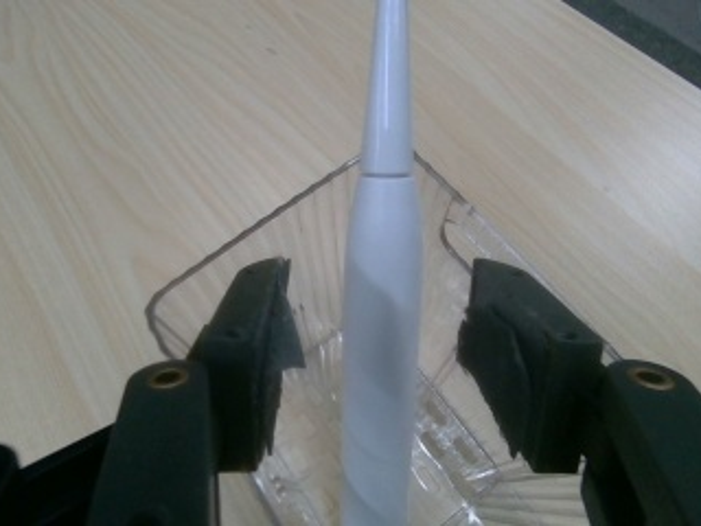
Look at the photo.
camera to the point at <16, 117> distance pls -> 30.0 cm.
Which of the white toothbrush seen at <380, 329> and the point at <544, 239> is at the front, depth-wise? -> The white toothbrush seen at <380, 329>.
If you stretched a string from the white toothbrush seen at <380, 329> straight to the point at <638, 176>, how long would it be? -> 27.0 cm.
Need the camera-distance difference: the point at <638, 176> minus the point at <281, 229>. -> 14.6 cm.
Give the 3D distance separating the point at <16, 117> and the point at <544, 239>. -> 33.7 cm.
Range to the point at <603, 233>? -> 27.1 cm.
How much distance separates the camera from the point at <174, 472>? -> 5.1 cm.
